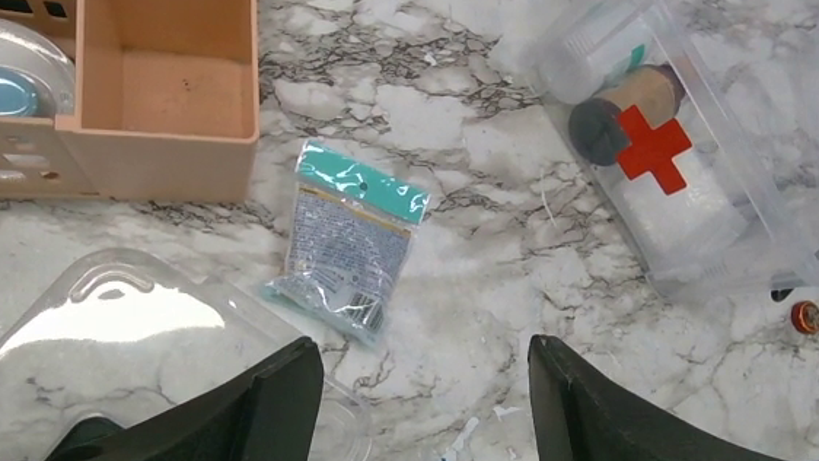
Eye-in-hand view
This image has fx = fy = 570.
Prompt: Which of the red cross or the teal header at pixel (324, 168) could be slid right, as the camera sees it, without getting any closer to the other?
Response: the red cross

Prompt: In a horizontally flipped copy of this photo, which side would the teal header be on compared with the red cross, right or left?
Response: right

